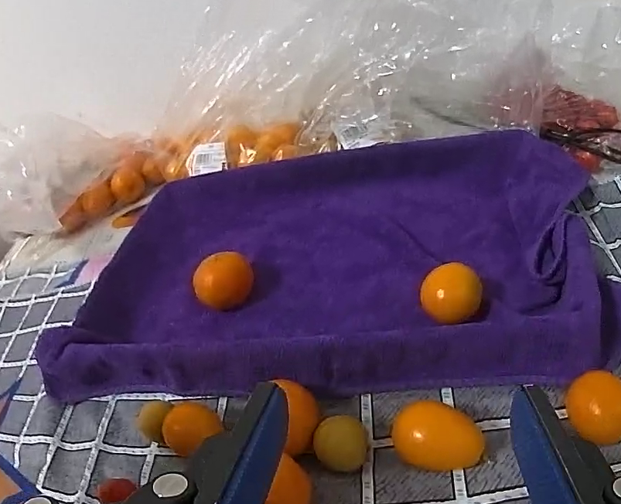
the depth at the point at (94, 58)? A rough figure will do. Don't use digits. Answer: five hundred thirty millimetres
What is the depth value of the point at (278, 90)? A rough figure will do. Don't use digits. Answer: four hundred fifty-four millimetres
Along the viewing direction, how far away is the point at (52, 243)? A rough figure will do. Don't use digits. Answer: five hundred seven millimetres
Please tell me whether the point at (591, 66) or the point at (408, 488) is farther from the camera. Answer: the point at (591, 66)
